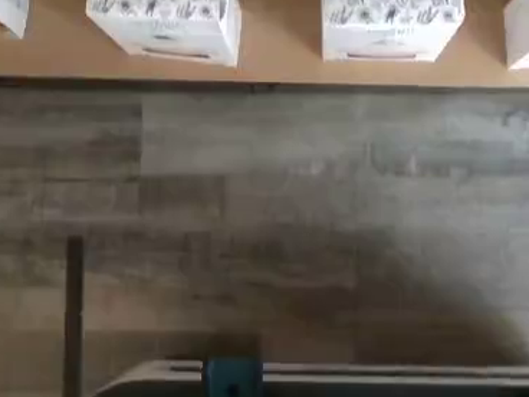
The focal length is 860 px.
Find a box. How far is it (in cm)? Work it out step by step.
Location: (393, 6)
Edges: (322, 6), (463, 6)
Apparent size = 463 - 322 = 141 px
Physical size: about 12.0 cm
Distance = focal length * physical size / apparent size = 860 * 12.0 / 141 = 73.2 cm
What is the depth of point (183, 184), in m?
0.984
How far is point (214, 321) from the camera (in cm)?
95.9
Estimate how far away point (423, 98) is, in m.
0.984
